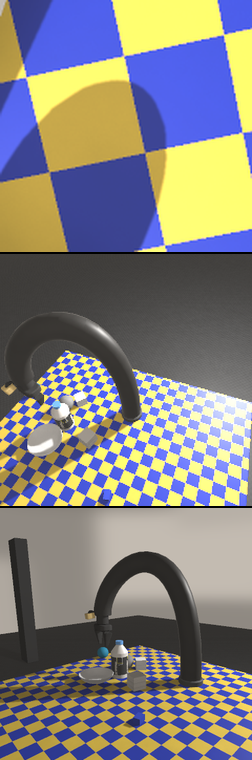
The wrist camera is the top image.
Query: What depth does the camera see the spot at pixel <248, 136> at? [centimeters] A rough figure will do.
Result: 23 centimeters, roughly.
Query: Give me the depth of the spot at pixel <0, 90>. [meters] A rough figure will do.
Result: 0.23 meters or so.
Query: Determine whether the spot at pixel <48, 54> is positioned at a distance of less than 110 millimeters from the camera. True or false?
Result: False
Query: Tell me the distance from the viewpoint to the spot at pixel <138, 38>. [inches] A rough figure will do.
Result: About 9 inches from the camera.
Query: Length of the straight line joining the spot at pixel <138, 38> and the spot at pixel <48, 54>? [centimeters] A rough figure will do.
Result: It comes to 4 centimeters.
